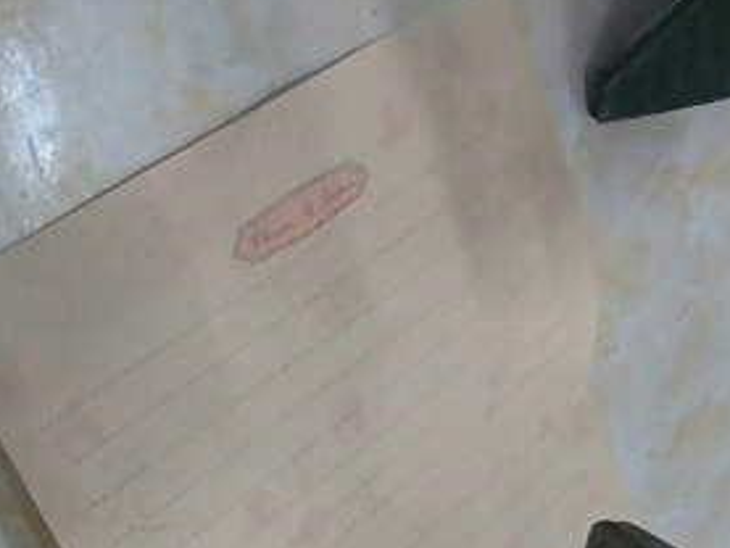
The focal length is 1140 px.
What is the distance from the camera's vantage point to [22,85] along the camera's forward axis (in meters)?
0.177

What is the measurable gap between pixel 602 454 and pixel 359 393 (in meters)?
0.089

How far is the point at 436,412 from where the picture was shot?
0.250m

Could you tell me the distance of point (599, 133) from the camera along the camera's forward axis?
0.278 metres

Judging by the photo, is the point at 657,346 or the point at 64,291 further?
the point at 657,346

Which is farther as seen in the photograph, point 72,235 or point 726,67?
point 726,67

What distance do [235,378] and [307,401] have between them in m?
0.019

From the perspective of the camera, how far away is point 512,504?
10.72 inches

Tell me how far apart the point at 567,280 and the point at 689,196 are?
5.2 centimetres

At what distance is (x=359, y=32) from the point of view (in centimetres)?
22.4

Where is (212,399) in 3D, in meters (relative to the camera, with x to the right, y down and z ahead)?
(-0.029, 0.023, 0.208)

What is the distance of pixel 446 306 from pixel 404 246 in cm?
1.9

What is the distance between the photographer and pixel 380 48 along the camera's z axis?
22.7cm

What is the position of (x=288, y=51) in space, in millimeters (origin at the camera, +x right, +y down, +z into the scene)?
(-14, -40, 212)

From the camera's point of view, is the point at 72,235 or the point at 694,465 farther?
the point at 694,465

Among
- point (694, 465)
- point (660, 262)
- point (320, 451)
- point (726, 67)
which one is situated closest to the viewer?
point (320, 451)

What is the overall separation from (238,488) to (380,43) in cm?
9.0

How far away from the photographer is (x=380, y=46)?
227mm

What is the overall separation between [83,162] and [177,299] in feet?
0.100

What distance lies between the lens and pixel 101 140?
0.615 feet

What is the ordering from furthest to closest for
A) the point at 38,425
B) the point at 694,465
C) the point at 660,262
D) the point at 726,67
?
the point at 694,465 → the point at 660,262 → the point at 726,67 → the point at 38,425

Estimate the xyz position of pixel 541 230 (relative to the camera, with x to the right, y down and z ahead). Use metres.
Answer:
(0.039, -0.009, 0.267)

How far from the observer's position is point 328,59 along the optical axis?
8.62 inches
